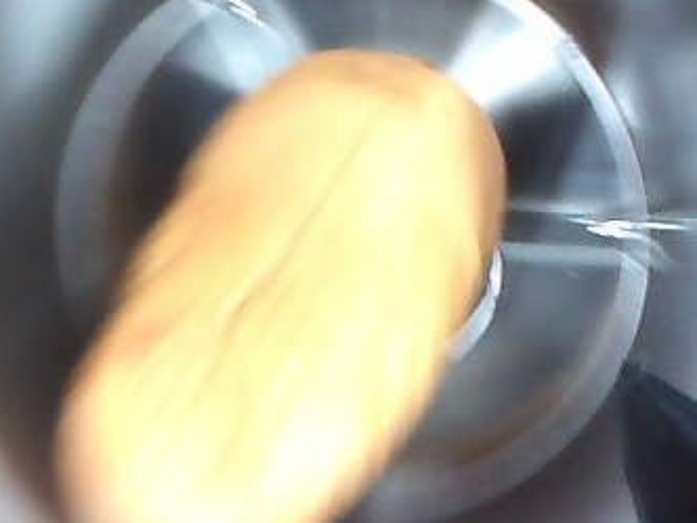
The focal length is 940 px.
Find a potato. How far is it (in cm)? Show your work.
Pixel: (261, 368)
Edges: (141, 245), (421, 412)
Apparent size = sqrt((421 - 141)^2 + (412 - 245)^2) = 326 px
Physical size: about 5.3 cm
Distance from the camera = focal length * physical size / apparent size = 940 * 5.3 / 326 = 15.3 cm
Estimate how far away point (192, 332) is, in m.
0.147
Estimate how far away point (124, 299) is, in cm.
15.7
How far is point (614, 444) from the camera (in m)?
0.188
